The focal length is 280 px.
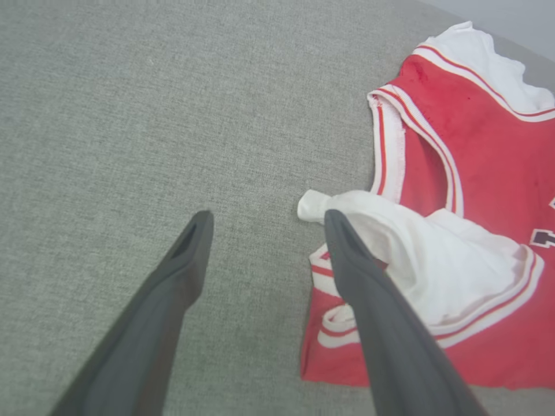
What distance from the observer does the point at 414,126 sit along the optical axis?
0.21 meters

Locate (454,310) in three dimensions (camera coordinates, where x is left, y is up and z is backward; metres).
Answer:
(-0.090, -0.052, -0.144)

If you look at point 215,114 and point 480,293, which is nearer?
point 480,293

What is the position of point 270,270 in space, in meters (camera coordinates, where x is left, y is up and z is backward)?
(0.004, -0.034, -0.159)

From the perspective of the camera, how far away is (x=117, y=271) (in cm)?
14.3

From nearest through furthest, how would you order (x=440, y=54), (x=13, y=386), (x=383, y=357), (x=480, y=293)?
(x=383, y=357), (x=13, y=386), (x=480, y=293), (x=440, y=54)

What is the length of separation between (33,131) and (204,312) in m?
0.14

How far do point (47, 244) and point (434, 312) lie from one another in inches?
7.72

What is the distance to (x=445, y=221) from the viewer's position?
174mm

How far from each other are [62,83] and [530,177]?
34.8 centimetres

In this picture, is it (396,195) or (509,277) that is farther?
(396,195)

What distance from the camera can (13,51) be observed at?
7.08 inches

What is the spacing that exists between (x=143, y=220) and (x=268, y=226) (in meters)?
0.07

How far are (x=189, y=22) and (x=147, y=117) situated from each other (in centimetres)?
10.0

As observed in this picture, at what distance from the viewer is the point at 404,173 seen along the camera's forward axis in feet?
0.65

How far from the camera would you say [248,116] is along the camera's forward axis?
0.630 feet

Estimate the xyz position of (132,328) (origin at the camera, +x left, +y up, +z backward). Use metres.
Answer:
(0.031, -0.026, -0.062)

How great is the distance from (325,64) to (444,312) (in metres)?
0.20

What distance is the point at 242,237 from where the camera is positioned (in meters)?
0.16

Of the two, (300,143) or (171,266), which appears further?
(300,143)

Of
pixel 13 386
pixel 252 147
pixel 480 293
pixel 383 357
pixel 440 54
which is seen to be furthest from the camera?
pixel 440 54

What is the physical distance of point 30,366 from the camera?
0.408ft

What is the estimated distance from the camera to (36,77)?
0.17 metres
